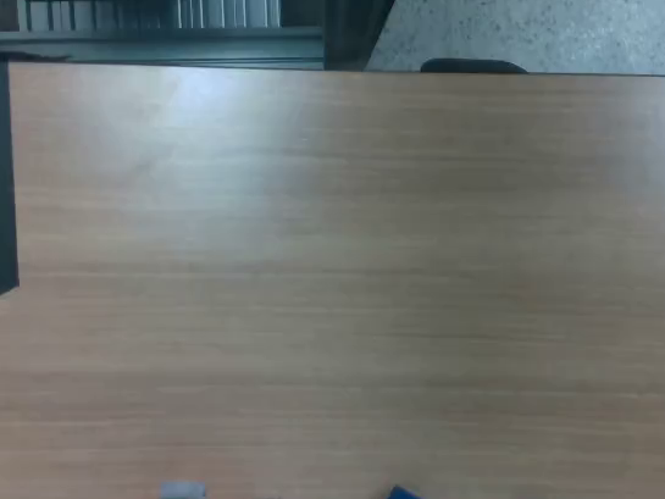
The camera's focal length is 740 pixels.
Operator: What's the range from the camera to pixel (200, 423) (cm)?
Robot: 53.2cm
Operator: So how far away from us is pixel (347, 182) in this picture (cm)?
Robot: 51.3cm
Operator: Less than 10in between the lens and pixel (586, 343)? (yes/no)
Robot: no
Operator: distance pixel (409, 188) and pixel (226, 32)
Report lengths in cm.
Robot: 63.9cm
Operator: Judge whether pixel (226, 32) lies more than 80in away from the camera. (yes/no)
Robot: no
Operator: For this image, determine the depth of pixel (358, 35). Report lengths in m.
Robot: 0.684m
